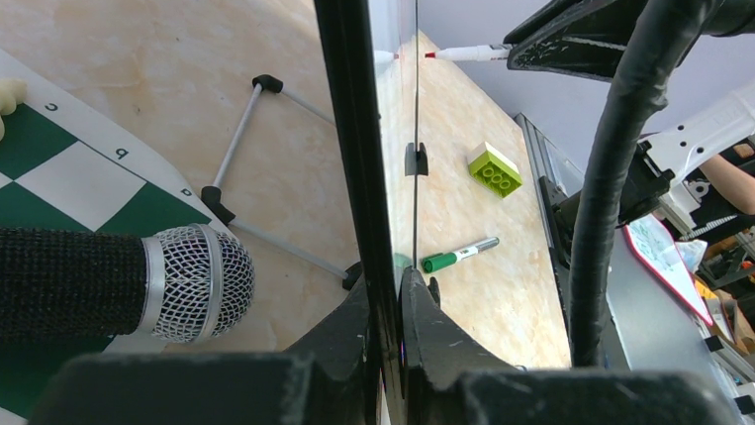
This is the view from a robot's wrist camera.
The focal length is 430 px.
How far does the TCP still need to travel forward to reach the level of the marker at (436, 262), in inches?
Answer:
5.0 in
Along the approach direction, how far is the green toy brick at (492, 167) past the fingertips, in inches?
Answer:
12.3 in
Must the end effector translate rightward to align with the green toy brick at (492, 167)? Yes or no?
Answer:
yes
